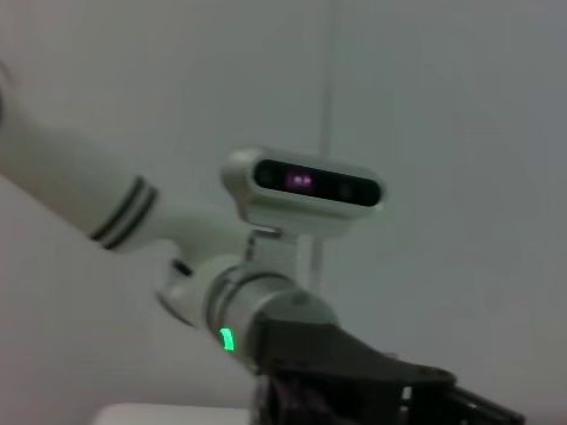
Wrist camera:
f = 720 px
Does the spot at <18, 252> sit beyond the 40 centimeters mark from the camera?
yes
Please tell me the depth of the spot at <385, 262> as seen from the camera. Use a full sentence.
The photo places the spot at <385, 262> at a depth of 79.9 centimeters.
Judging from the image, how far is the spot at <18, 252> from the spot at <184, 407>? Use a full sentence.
The real-world distance between the spot at <18, 252> and the spot at <184, 407> is approximately 24.1 centimeters.
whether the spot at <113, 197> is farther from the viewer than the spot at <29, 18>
no
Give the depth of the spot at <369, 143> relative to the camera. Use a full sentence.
The distance from the camera to the spot at <369, 143> is 78.0 centimeters.
